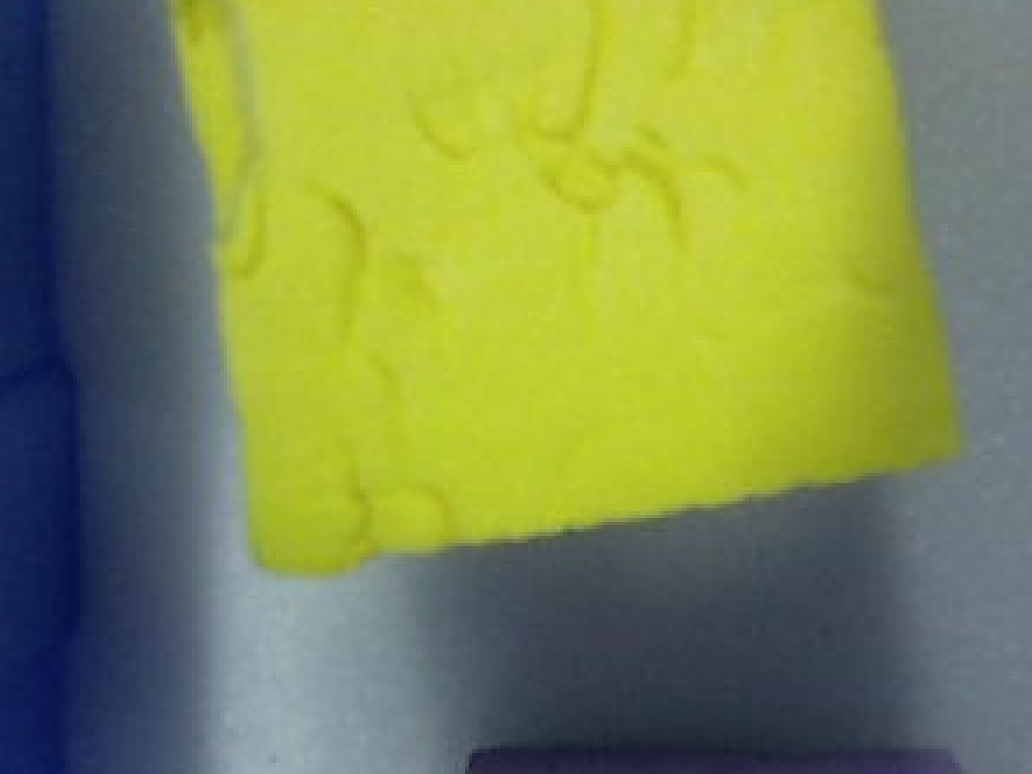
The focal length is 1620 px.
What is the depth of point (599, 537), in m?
0.19
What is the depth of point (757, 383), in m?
0.13
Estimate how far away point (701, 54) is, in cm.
12.2
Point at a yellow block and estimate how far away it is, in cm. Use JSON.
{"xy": [526, 15], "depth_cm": 12.3}
